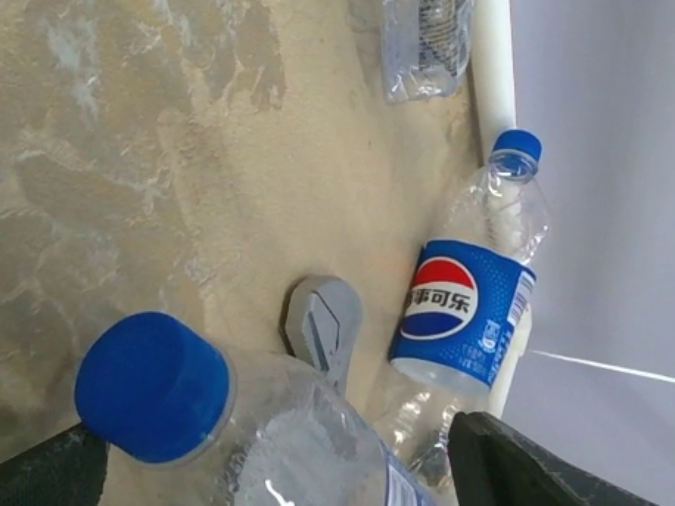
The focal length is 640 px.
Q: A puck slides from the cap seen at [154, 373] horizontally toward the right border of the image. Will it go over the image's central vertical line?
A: yes
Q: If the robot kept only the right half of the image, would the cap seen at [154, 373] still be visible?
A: no
